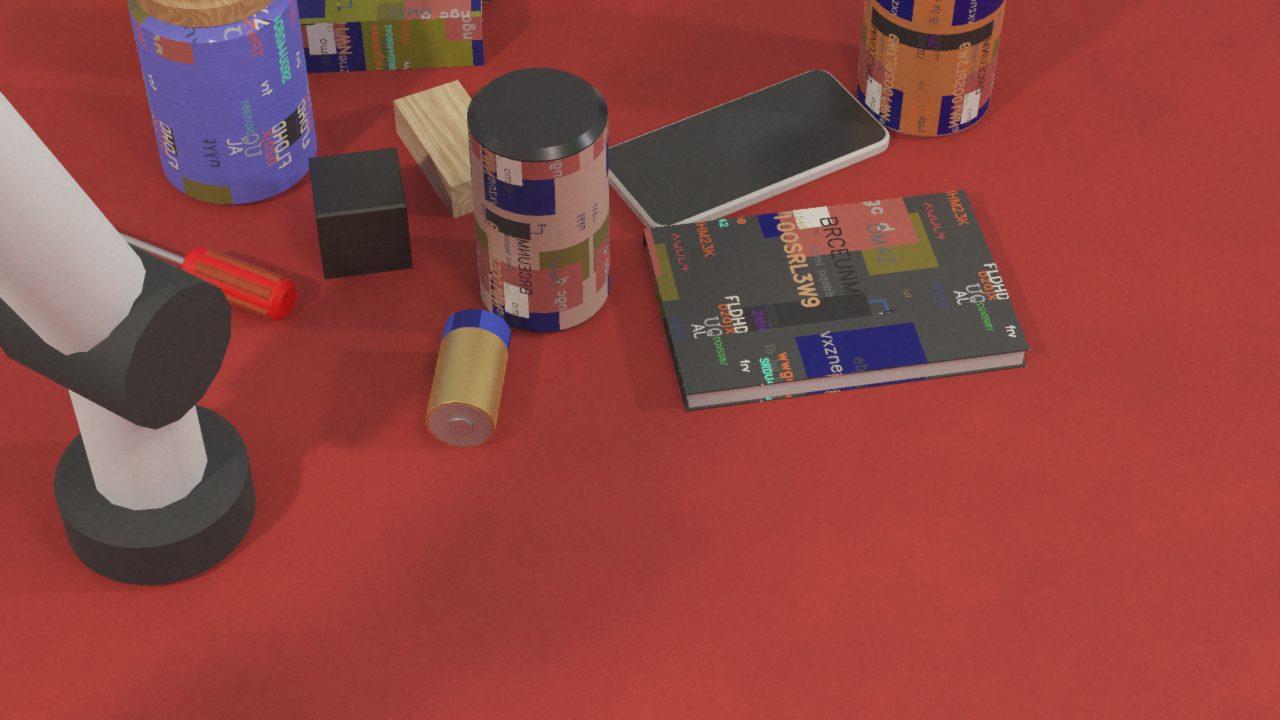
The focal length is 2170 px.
Give me the depth of the book at 831,300. (in mm) -> 1081 mm
i need the depth for the phone at 744,151
(in mm) -> 1164 mm
What distance is the battery at 468,378 from the camera at? (in mm) -> 1018 mm
Which of the spot at pixel 42,243 and the block at 360,213 is at the front, depth-wise? -> The spot at pixel 42,243
Give me the depth of the spot at pixel 953,81. (in mm) -> 1152 mm
What margin of depth does the spot at pixel 1105,18 have over the spot at pixel 340,322? (in mm) -> 167 mm
